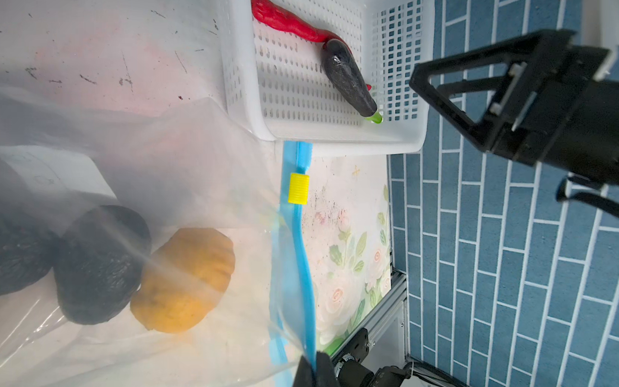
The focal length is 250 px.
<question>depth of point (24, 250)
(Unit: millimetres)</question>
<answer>About 180 mm from the camera.</answer>
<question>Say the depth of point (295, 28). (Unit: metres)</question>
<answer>0.326 m or so.</answer>
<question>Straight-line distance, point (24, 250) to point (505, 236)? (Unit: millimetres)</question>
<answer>I get 690 mm.</answer>
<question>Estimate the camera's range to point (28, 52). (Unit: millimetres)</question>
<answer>Depth: 192 mm.</answer>
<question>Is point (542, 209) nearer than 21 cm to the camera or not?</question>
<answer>No.</answer>
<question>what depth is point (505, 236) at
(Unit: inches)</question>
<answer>Roughly 19.8 in.</answer>
